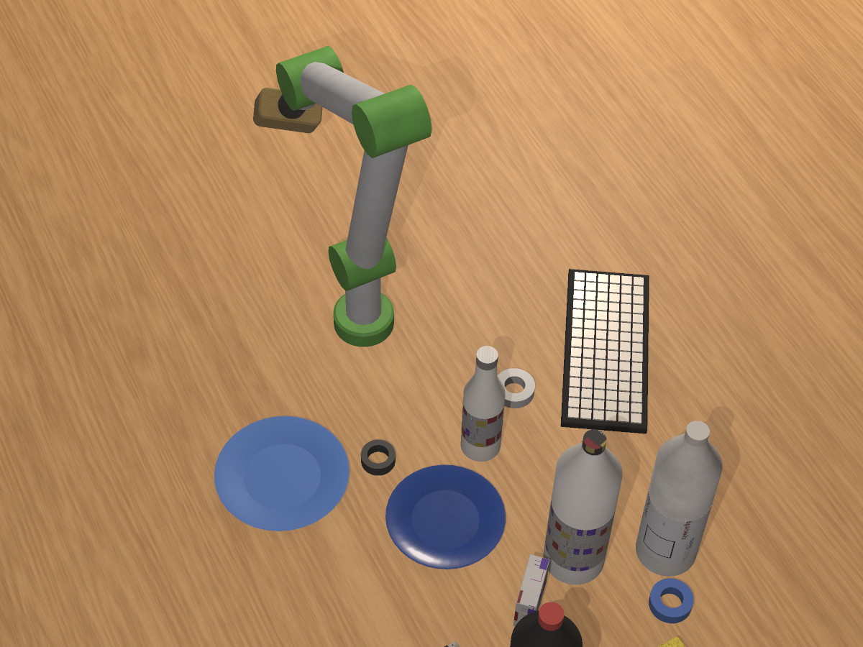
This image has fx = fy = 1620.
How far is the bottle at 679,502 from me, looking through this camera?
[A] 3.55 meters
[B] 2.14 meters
B
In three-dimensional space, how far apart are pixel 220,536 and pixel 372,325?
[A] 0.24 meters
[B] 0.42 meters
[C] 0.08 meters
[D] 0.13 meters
B
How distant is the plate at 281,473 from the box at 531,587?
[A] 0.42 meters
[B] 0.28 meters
A
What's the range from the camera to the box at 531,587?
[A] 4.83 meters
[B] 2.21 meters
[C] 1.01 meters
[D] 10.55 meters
B
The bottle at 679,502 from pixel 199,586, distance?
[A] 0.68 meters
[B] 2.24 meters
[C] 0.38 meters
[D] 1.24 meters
A
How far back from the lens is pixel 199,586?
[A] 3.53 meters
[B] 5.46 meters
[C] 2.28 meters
C
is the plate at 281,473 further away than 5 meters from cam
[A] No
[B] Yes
A
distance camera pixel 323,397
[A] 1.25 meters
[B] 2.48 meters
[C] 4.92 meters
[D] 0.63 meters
B
